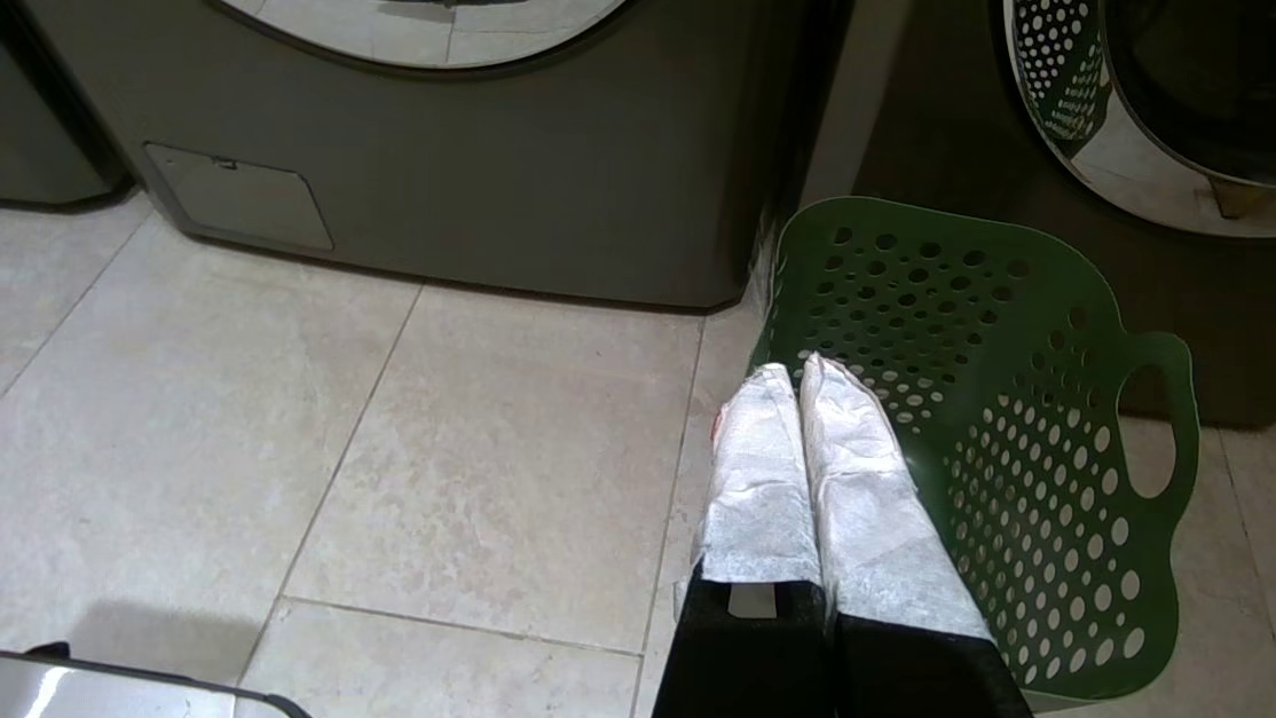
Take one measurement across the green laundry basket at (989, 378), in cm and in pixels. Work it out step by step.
Real size ≈ 37.9 cm
Opposite edges: (842, 198), (1178, 610)
Size in the image = √((1178 − 842)² + (610 − 198)²) = 532 px
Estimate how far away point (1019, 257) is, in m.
0.621
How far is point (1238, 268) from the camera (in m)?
0.703
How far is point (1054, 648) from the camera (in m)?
0.582
